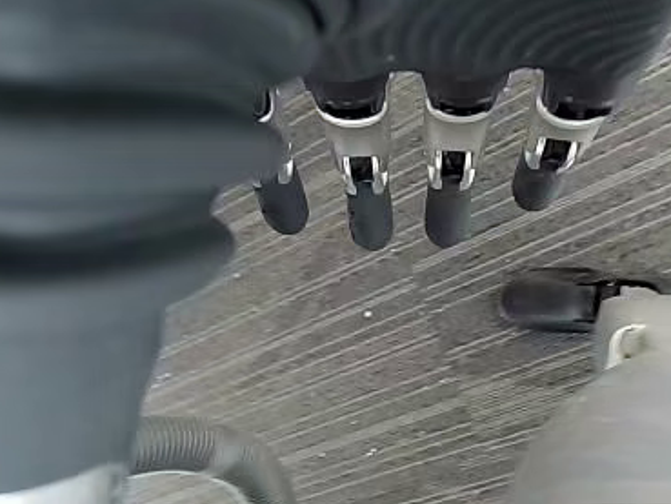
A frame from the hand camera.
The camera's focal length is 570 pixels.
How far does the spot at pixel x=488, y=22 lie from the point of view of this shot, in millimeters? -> 87 millimeters
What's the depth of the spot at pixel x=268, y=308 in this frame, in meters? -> 0.737 meters
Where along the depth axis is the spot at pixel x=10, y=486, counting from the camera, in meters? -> 0.064 meters
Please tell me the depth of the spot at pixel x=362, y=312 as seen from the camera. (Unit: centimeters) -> 68.4 centimeters
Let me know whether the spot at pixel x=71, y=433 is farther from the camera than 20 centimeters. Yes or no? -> No
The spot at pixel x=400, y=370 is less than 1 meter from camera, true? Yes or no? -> Yes
